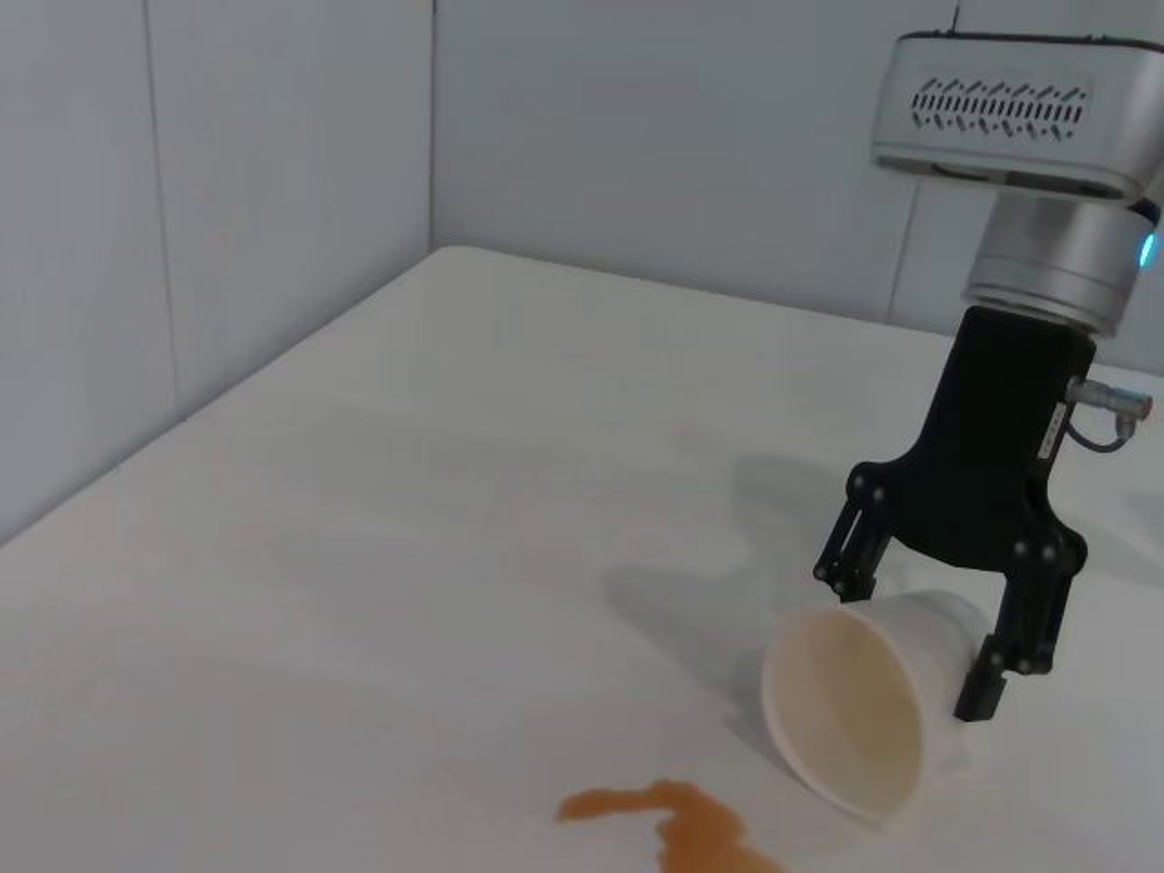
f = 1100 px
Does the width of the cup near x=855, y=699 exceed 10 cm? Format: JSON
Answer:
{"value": false}
